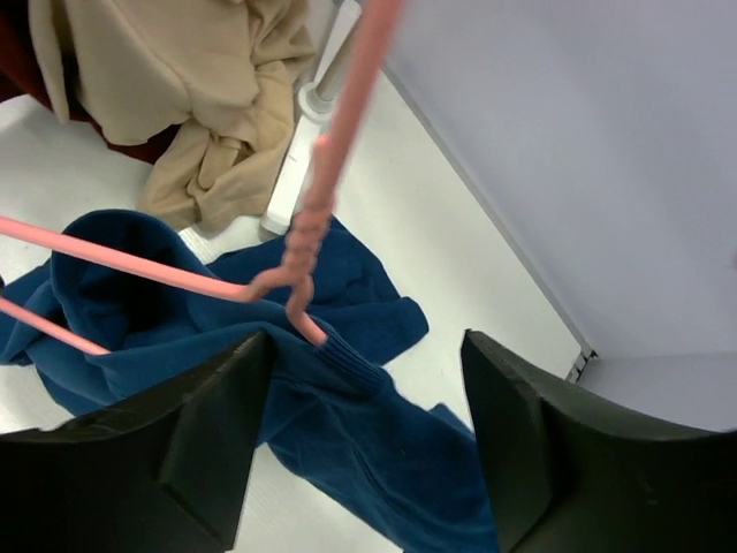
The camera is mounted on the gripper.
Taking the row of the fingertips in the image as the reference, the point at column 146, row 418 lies below it.
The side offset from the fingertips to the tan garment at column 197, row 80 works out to 15 cm to the left.
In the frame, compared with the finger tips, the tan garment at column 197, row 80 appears higher.
